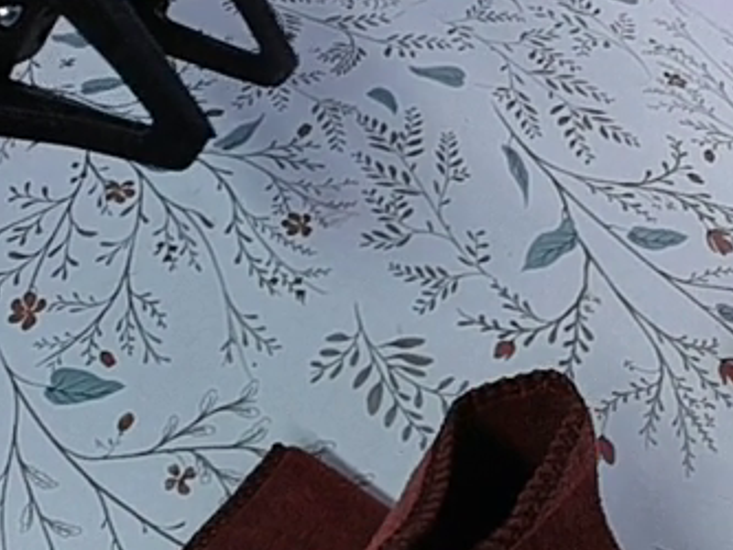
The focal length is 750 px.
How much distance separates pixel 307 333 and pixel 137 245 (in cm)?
9.1

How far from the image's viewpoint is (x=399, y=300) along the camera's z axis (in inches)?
12.18

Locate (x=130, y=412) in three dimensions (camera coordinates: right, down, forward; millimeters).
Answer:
(-90, 52, 274)

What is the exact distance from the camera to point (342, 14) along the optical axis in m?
0.44

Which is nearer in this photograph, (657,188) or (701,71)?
(657,188)

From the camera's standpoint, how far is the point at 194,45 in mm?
276

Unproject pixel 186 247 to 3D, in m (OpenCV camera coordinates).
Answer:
(-0.079, -0.013, 0.325)

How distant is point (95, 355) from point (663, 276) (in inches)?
9.78

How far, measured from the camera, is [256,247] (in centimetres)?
32.6

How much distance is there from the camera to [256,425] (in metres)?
0.27

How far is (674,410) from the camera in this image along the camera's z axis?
0.917ft

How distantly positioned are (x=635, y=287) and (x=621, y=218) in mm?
41

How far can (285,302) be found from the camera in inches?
12.13

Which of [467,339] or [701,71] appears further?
[701,71]

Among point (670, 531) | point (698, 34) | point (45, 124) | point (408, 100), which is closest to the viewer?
point (45, 124)

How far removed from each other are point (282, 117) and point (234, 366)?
14.8 cm

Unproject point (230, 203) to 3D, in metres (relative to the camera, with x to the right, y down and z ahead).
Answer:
(-0.063, -0.033, 0.341)

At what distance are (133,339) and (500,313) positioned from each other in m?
0.15

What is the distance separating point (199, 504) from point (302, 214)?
0.14m

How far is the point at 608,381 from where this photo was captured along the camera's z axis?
11.32 inches

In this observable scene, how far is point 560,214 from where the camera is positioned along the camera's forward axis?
0.34 m

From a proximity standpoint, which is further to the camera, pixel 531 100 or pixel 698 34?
pixel 698 34

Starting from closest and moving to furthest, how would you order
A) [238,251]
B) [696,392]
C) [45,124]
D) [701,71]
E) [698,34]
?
[45,124], [696,392], [238,251], [701,71], [698,34]
